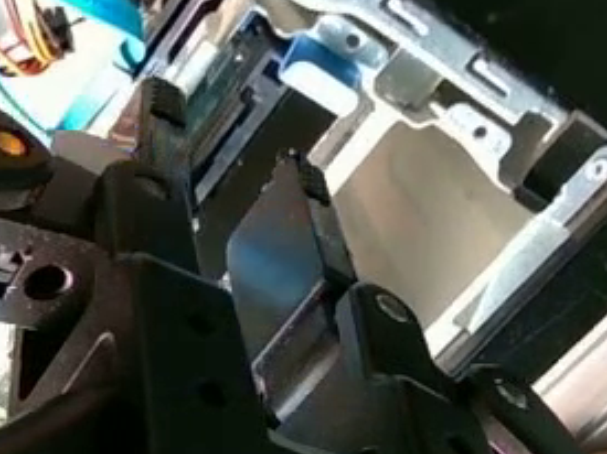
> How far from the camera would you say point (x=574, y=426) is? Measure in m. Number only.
0.472
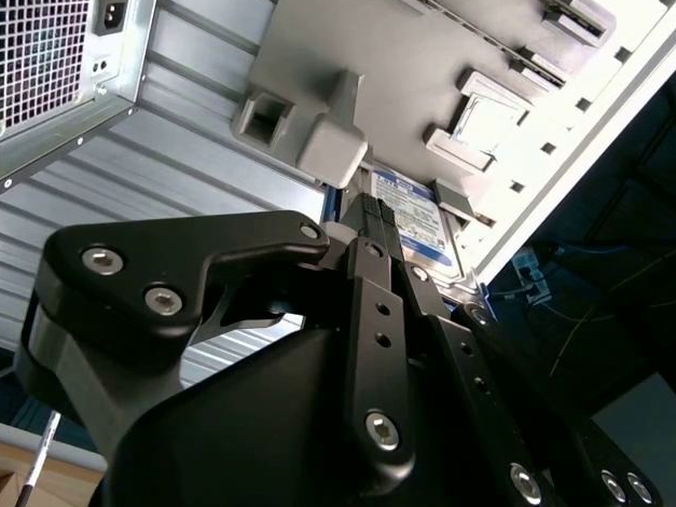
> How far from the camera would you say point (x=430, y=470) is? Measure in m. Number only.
0.070
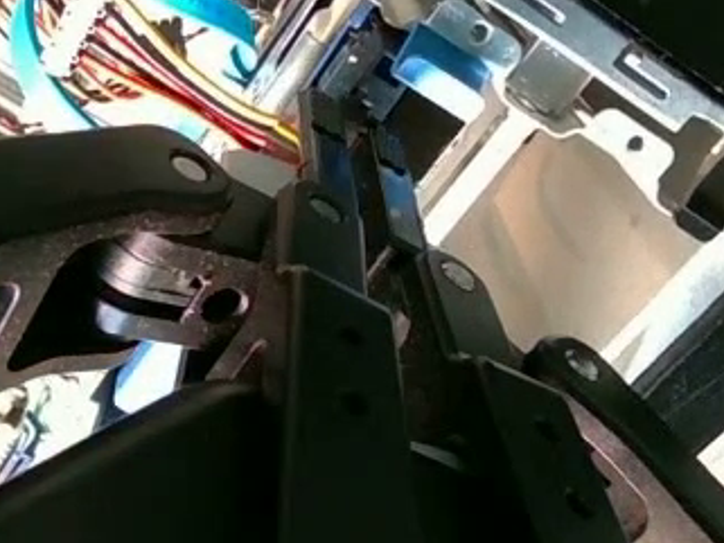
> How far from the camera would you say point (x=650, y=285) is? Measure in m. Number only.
0.190
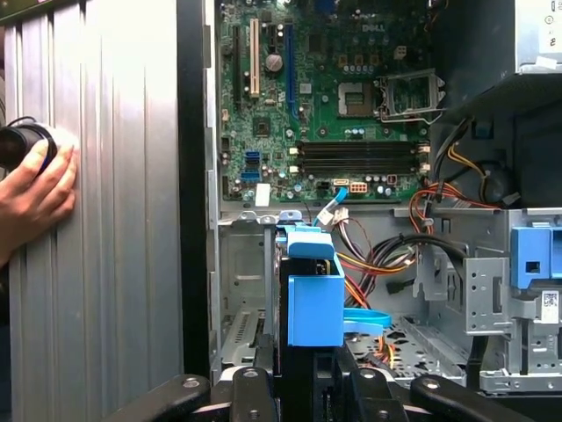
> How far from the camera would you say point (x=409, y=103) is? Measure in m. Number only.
0.400
